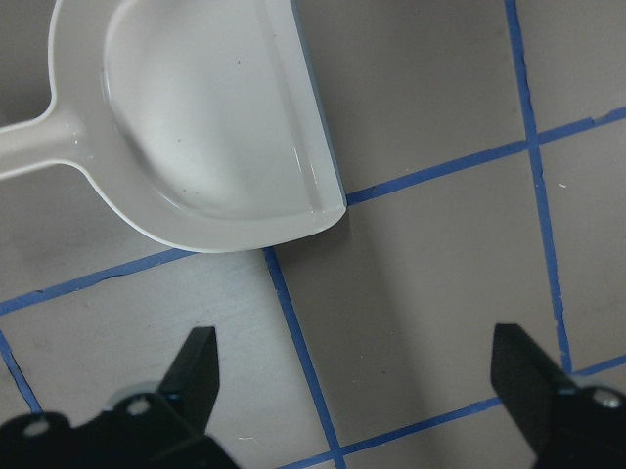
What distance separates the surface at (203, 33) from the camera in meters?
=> 0.331
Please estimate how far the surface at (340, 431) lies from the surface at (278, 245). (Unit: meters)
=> 0.181
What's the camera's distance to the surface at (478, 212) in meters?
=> 0.392
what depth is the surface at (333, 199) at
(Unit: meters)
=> 0.370
